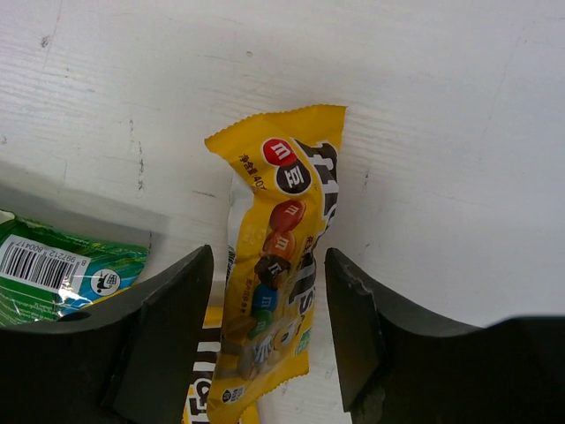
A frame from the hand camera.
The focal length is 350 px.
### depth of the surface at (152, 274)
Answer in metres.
Looks like 0.175 m.

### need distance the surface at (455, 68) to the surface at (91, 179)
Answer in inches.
The distance is about 6.7 in.

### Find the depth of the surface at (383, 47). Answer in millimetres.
I'd say 143 mm.

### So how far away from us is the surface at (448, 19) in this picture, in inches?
Approximately 5.5 in.

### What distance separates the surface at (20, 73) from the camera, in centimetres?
It's roughly 15.5 cm from the lens.

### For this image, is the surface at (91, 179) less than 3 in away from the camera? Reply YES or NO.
NO

